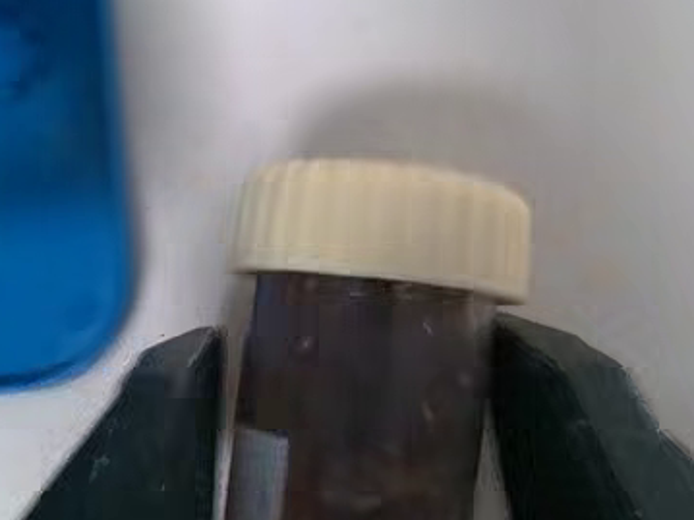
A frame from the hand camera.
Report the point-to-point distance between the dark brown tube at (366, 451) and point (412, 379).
roughly 0.9 centimetres
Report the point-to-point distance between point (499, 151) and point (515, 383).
roughly 3.5 centimetres
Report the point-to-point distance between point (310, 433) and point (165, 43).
roughly 6.4 centimetres
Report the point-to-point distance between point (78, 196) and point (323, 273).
roughly 4.2 centimetres
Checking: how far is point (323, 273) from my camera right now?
roughly 8.4 centimetres
